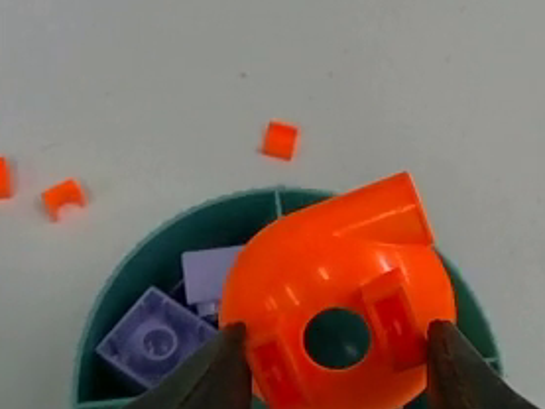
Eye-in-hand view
The spot at x=294, y=268 appears at a camera distance of 14.8 cm.
The spot at x=134, y=152 sits 40.1 cm from the camera.
The picture puts the spot at x=6, y=24 at a depth of 42.5 cm.
How much farther the spot at x=335, y=26 is than the spot at x=67, y=181 from the camera: 8.2 cm.
Relative to the camera, the spot at x=498, y=284 sits at a depth of 39.3 cm.
The spot at x=504, y=164 has a depth from the camera of 42.7 cm.
The 3D distance between the spot at x=294, y=268 and the spot at x=335, y=26 comes to 32.9 cm.
